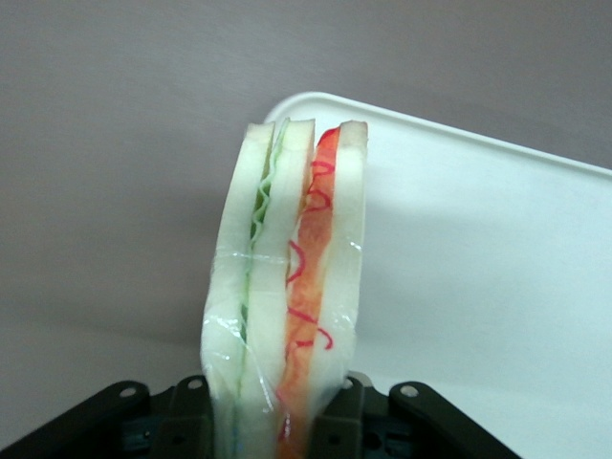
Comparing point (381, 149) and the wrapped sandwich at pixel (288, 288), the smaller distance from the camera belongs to the wrapped sandwich at pixel (288, 288).
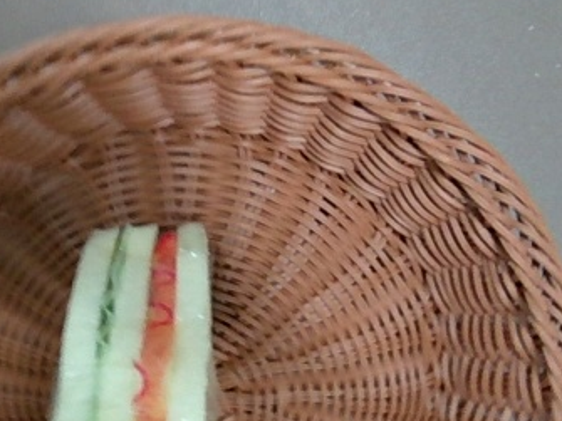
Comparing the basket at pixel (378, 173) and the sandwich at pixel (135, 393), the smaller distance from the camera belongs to the sandwich.
